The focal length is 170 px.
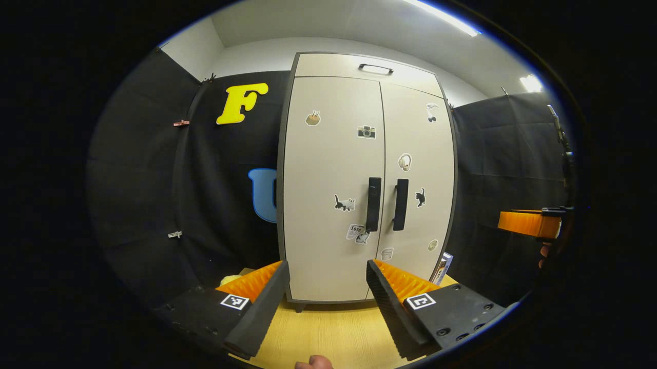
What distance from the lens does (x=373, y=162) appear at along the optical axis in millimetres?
392

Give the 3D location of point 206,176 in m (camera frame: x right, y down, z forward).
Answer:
(-0.649, -0.058, 0.705)

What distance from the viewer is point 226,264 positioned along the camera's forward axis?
74.7 centimetres

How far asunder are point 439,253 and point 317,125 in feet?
1.955

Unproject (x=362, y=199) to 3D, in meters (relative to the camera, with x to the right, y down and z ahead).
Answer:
(0.085, 0.038, 0.397)

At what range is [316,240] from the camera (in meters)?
0.396

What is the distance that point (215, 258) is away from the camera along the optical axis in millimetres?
722

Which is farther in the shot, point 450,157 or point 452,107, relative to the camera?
point 452,107

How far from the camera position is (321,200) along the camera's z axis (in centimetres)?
39.1

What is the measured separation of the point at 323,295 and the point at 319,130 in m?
0.557

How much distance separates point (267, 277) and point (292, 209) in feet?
0.918

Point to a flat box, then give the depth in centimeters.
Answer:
[443, 266], 48.8 centimeters

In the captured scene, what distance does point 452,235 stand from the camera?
88.8cm

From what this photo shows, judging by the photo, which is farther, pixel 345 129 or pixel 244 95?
pixel 244 95

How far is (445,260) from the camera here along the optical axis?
0.484 m

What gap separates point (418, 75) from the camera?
1.284 feet

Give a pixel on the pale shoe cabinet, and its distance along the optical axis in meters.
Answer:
(328, 154), 0.385 meters

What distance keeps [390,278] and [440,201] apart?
1.363ft

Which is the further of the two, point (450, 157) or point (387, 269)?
point (450, 157)

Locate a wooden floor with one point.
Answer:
(328,333)
